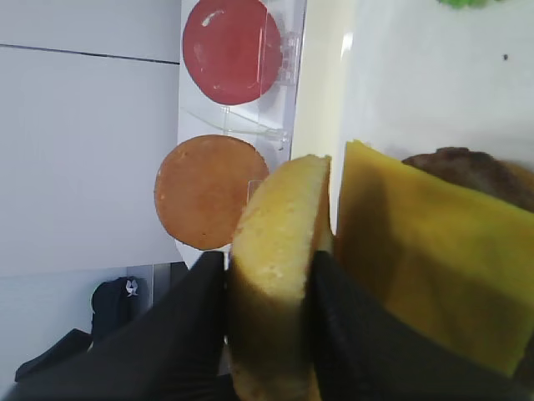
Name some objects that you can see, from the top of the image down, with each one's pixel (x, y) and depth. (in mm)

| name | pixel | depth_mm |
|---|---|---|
| red round lid | [232, 51] | 315 |
| brown round lid | [201, 190] | 321 |
| black bag | [112, 303] | 1304 |

